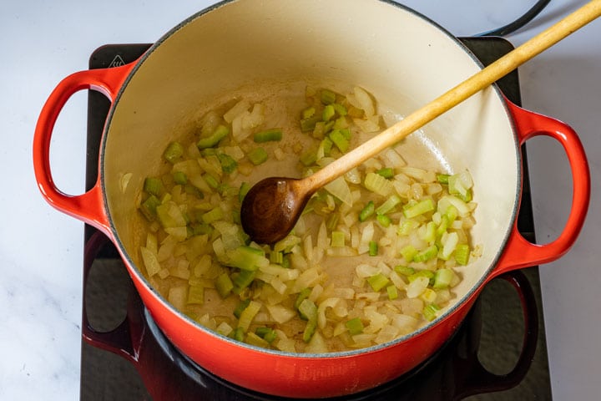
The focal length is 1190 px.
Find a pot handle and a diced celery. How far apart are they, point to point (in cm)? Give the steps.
Pot handle: pixel (580, 194), depth ~ 71.8 cm
Diced celery: pixel (246, 258), depth ~ 80.9 cm
Gap across the image ~ 21.0 cm
Depth gap = 80.9 - 71.8 = 9.1 cm
Straight-line distance = sqrt(gap across the image**2 + depth gap**2) = sqrt(21.0**2 + 9.1**2) = 22.9 cm
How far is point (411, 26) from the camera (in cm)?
80.9
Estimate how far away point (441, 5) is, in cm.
94.6
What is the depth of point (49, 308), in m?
0.838
